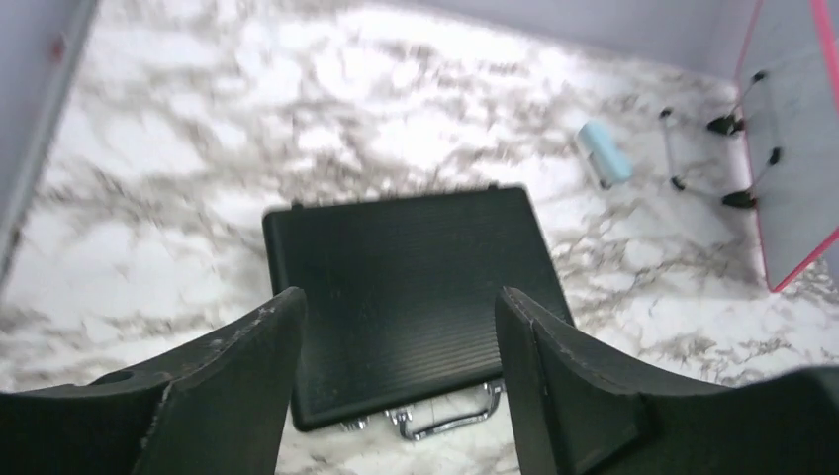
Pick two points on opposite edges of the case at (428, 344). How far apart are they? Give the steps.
Actual size ≈ 24.2 cm
Edge pixels: (406, 197), (441, 431)
Size in pixels = √((441 - 406)² + (431 - 197)²) = 237 px
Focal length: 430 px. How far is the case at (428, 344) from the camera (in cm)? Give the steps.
Distance from the camera = focal length · actual size / size in pixels = 430 · 24.2 / 237 = 43.9 cm
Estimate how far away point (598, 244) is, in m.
0.587
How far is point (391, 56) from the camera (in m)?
0.605
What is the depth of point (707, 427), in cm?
4.8
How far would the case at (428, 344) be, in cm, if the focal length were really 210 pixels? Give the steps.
Distance from the camera = focal length · actual size / size in pixels = 210 · 24.2 / 237 = 21.4 cm
